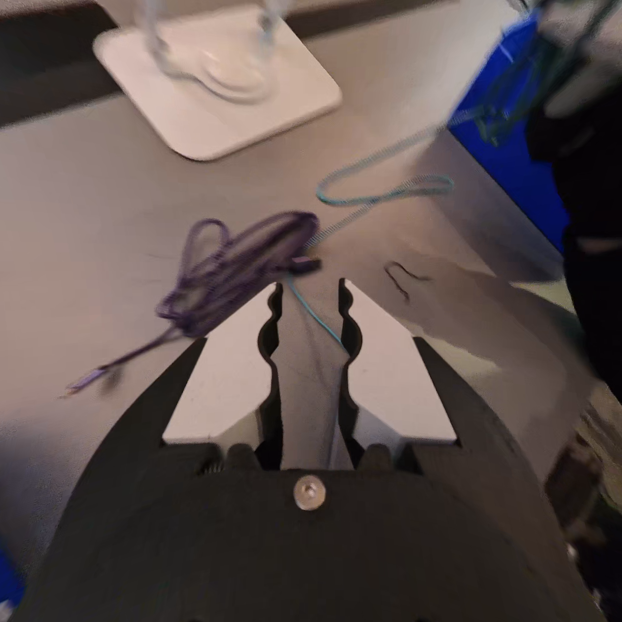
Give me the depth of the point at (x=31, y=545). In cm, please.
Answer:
About 16.4 cm.
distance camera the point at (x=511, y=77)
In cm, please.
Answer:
About 13.8 cm.
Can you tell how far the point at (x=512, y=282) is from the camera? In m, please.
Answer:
Close to 0.324 m.
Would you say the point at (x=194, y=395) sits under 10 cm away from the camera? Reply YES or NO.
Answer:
YES
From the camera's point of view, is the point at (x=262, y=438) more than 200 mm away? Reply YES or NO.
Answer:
NO
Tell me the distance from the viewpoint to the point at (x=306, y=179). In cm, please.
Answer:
About 28.9 cm from the camera.
